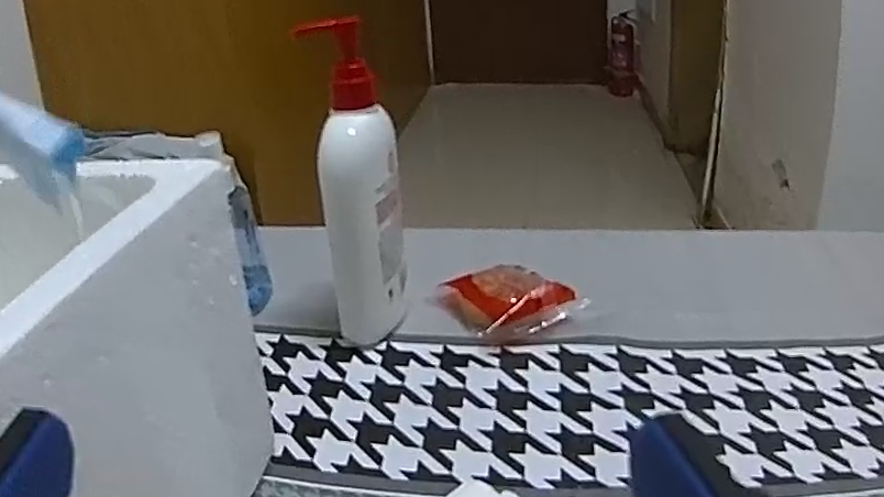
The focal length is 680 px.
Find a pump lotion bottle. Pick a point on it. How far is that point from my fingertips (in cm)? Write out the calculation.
Where the fingertips would meet: at (356, 407), depth ≈ 12.9 cm
Pump lotion bottle: at (357, 145), depth ≈ 37.5 cm
Ahead = object depth - fingertip depth = 37.5 - 12.9 = 24.6 cm
Right of the fingertips ≈ 0.3 cm
Down from the fingertips ≈ -7.9 cm
Distance = sqrt(ahead^2 + right^2 + down^2) = sqrt(24.6^2 + 0.3^2 + (-7.9)^2) = 25.8 cm
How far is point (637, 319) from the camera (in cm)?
41.1
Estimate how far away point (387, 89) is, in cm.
291.1
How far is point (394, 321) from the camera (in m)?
0.428
